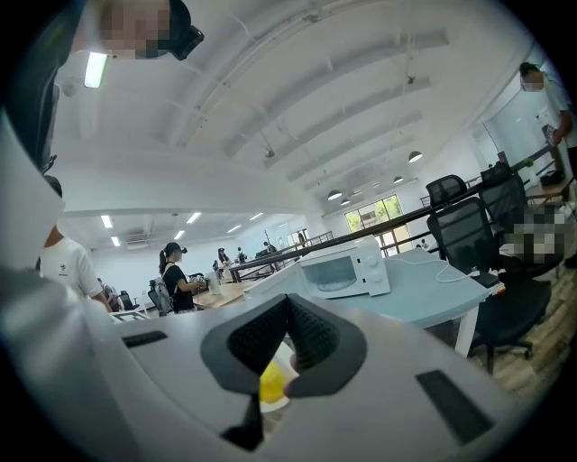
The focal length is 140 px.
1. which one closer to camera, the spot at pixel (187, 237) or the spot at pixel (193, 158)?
The spot at pixel (193, 158).
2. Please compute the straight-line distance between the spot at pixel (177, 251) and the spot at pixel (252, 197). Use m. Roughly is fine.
Approximately 2.7 metres.
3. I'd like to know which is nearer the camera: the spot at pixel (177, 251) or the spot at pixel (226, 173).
The spot at pixel (177, 251).
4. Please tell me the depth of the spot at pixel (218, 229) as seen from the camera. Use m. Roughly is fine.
Approximately 5.4 metres.
